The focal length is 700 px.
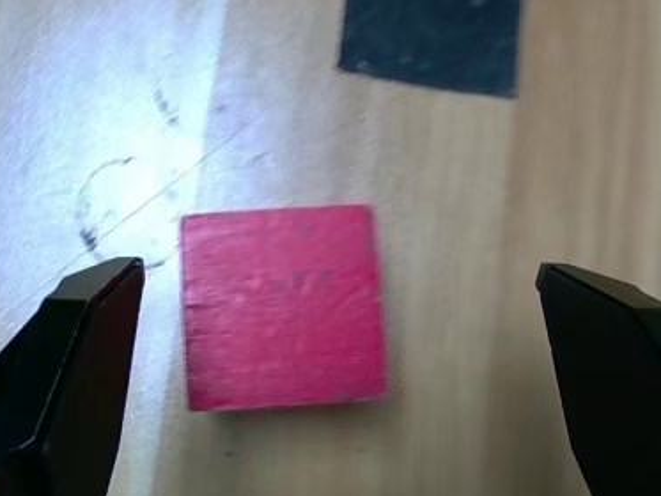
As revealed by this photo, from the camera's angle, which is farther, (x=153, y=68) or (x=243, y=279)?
(x=153, y=68)

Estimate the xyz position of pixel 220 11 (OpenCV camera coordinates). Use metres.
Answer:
(-0.030, -0.064, 0.189)

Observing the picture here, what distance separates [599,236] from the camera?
184mm

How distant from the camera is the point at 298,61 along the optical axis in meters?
0.19

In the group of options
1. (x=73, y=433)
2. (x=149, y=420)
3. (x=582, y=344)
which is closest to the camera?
(x=73, y=433)

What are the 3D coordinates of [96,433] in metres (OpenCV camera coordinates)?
(-0.032, 0.025, 0.092)

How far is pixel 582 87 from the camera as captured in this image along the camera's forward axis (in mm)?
190

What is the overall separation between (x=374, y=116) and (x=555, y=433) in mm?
92

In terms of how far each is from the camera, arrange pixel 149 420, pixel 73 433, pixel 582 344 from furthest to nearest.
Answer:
pixel 149 420 → pixel 582 344 → pixel 73 433

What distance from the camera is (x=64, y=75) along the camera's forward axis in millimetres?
182

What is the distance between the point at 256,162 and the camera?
0.18 metres

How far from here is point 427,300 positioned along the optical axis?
17.8 cm

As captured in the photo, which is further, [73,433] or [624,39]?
[624,39]

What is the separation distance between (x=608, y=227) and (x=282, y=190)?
0.277 ft

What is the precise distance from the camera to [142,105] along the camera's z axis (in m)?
0.18

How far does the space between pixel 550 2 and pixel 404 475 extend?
131 mm

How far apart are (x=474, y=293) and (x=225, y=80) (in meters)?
0.09

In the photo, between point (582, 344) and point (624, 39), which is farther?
point (624, 39)

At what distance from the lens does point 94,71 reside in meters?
0.18

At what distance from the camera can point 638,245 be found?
0.18m

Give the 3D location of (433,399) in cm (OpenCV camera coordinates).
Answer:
(2.5, 3.7, 17.4)

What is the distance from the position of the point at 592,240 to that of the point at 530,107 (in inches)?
1.50

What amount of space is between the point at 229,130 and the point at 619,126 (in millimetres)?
103
